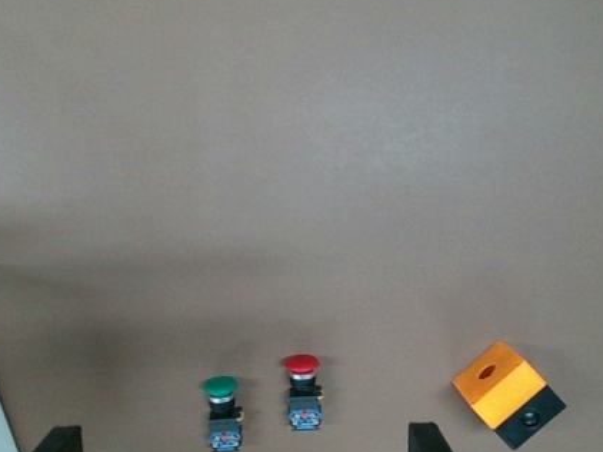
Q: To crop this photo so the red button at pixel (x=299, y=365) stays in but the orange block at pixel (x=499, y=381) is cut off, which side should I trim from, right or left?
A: Right.
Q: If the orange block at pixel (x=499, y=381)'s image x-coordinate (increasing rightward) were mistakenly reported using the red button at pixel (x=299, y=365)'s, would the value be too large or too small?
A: Too small.
